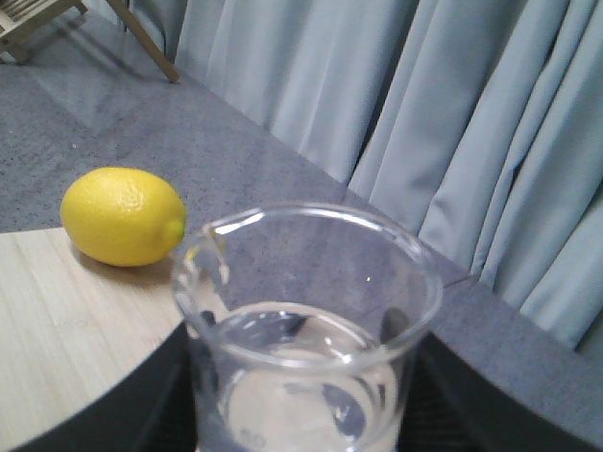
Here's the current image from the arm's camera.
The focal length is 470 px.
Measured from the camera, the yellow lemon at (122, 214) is 29.2 centimeters away.
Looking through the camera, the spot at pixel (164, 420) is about 7.8 centimeters away.
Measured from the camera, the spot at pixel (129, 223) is 29.1 centimeters away.
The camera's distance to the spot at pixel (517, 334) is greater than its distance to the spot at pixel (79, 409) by 22.6 centimeters.
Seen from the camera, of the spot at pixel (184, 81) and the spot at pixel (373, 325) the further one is the spot at pixel (184, 81).
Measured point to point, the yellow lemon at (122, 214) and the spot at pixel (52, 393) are 10.7 centimeters apart.
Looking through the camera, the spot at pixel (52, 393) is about 23.5 centimeters away.
